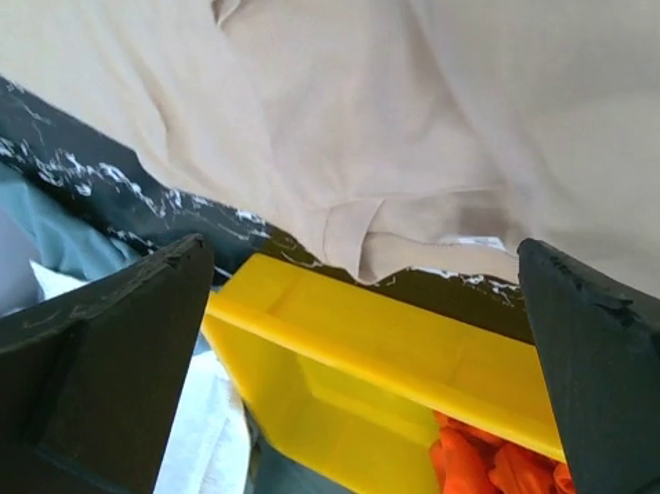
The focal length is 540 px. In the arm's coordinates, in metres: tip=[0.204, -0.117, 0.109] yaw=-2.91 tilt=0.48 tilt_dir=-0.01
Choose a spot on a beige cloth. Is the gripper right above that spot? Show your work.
Beige cloth: at (395, 50)
Going straight down, the gripper lands at: (477, 80)
Error right in the picture ≈ -0.036 m
Error up in the picture ≈ 0.003 m
Picture right, in the arm's axes = (cos(yaw), sin(yaw)) = (cos(-2.91), sin(-2.91)) = (-0.973, -0.230)
Picture up, in the arm's axes = (-sin(yaw), cos(yaw)) = (0.230, -0.973)
Move = error right * picture right + error up * picture up = -0.036 * (-0.973, -0.230) + 0.003 * (0.230, -0.973) = (0.036, 0.005) m
Goal = tip + move = (0.204, -0.117) + (0.036, 0.005) = (0.240, -0.112) m
Distance to move = sqrt(0.036^2 + 0.005^2) = 0.036 m
Lined up (within 0.02 m)? 0.036 >= 0.02, so no
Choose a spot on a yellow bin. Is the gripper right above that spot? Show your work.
Yellow bin: at (340, 367)
Going straight down, the gripper lands at: (477, 80)
Error right in the picture ≈ -0.038 m
Error up in the picture ≈ -0.177 m
Picture right, in the arm's axes = (cos(yaw), sin(yaw)) = (cos(-2.91), sin(-2.91)) = (-0.973, -0.230)
Picture up, in the arm's axes = (-sin(yaw), cos(yaw)) = (0.230, -0.973)
Move = error right * picture right + error up * picture up = -0.038 * (-0.973, -0.230) + (-0.177) * (0.230, -0.973) = (-0.004, 0.181) m
Goal = tip + move = (0.204, -0.117) + (-0.004, 0.181) = (0.200, 0.064) m
Distance to move = sqrt((-0.004)^2 + 0.181^2) = 0.181 m
Lined up (within 0.02 m)? 0.181 >= 0.02, so no
